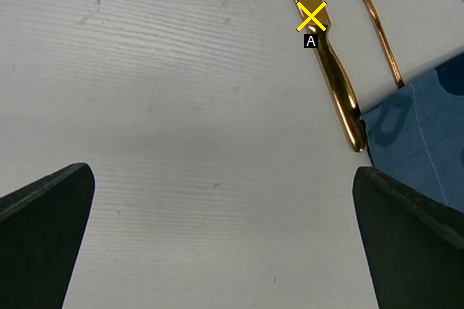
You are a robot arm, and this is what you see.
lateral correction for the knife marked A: 5.8 cm right
